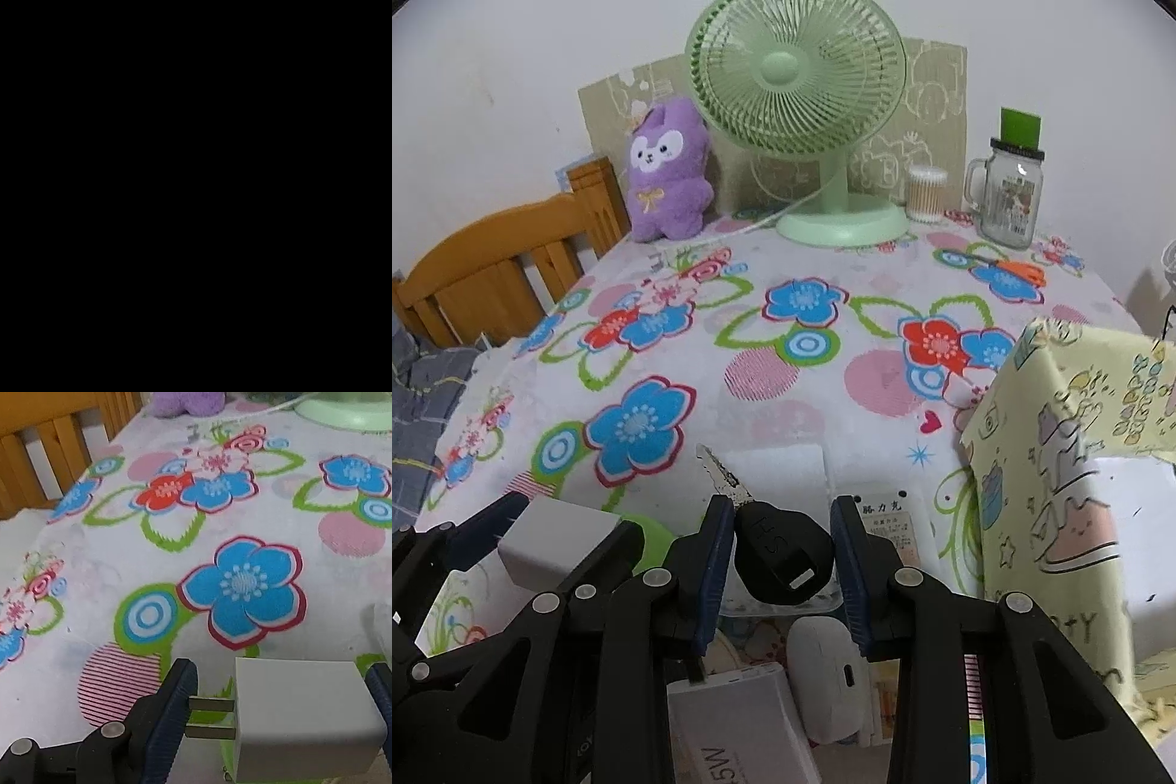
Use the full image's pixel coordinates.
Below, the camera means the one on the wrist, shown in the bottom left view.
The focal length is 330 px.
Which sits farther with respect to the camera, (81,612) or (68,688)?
(81,612)

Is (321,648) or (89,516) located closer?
(321,648)

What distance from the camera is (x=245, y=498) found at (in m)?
0.287

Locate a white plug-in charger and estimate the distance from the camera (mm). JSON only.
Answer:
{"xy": [305, 718], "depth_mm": 85}

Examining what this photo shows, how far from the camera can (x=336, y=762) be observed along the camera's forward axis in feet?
0.271

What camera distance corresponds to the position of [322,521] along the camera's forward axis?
0.816ft

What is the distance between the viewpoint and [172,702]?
0.094 m

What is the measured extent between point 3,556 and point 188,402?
0.344 metres

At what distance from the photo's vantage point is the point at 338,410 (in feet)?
1.199

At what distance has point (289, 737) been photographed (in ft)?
0.263

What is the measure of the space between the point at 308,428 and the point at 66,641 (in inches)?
14.57

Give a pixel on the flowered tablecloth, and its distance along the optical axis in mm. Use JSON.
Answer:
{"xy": [319, 505], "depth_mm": 262}

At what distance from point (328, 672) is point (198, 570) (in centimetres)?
14.9

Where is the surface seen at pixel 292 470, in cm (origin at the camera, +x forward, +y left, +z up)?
(30.7, -9.3, 11.9)

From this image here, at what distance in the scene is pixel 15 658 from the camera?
0.218m

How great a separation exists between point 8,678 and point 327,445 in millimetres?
388

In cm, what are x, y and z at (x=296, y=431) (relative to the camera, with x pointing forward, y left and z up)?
(37.2, -11.8, 19.9)

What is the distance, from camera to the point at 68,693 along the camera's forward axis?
192 mm

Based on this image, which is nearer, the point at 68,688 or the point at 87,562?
the point at 68,688
